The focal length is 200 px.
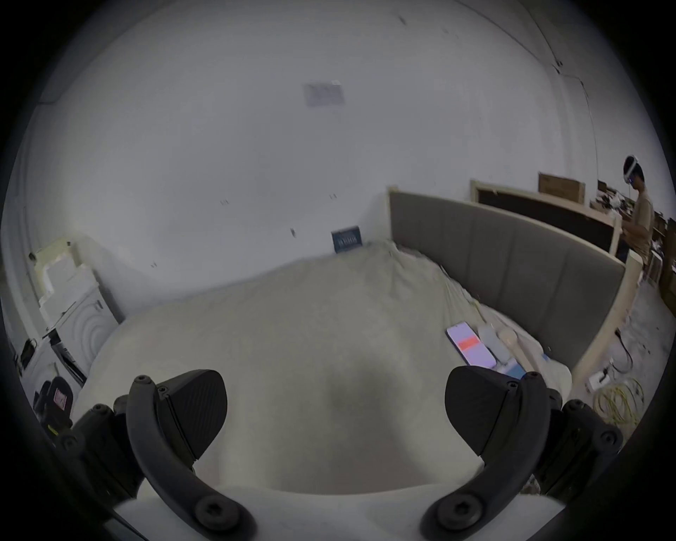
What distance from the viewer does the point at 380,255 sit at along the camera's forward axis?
99.0 cm

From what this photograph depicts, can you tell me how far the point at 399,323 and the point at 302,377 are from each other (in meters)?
0.316

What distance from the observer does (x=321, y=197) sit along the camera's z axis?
1.083 meters

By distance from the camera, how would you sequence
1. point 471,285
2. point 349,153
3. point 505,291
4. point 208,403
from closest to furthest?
1. point 208,403
2. point 505,291
3. point 471,285
4. point 349,153

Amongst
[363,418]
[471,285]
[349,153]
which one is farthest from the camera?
[349,153]

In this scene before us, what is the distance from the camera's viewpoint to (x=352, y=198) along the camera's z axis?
113.1 cm

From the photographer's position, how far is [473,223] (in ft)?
1.731

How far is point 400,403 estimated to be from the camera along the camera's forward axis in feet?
1.196

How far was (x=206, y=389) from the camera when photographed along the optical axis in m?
0.064

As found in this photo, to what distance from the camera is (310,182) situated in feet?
3.399

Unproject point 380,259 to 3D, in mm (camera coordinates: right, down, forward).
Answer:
(202, -59, 958)

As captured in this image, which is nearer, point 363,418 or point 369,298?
point 363,418

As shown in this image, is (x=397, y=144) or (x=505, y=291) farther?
(x=397, y=144)

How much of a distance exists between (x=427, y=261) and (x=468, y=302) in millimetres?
260

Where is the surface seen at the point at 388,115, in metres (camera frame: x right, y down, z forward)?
(0.303, -0.950, 0.957)

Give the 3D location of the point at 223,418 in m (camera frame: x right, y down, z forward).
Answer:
(-0.056, 0.071, 0.069)

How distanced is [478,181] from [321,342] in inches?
66.27

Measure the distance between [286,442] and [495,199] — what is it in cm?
180.4

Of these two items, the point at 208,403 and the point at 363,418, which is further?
the point at 363,418

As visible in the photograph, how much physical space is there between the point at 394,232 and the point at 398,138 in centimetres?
61.0

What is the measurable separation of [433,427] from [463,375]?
0.379 metres

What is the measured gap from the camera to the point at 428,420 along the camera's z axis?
313 mm

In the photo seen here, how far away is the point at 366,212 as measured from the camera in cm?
118.8
